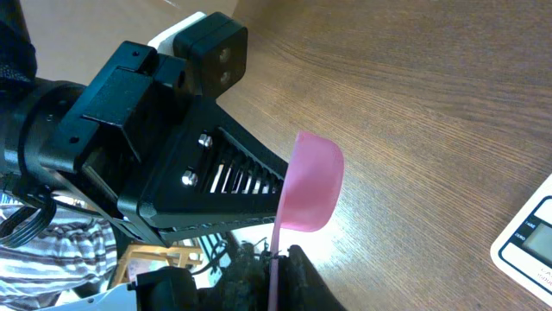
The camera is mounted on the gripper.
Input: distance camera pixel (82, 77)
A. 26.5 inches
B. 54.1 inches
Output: A. 26.5 inches
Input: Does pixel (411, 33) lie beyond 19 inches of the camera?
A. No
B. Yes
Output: A. No
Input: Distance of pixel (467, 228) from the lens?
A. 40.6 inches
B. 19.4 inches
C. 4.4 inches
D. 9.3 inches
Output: D. 9.3 inches
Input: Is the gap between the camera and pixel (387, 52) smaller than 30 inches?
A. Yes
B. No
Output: A. Yes
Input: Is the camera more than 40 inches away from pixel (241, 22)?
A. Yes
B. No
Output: B. No
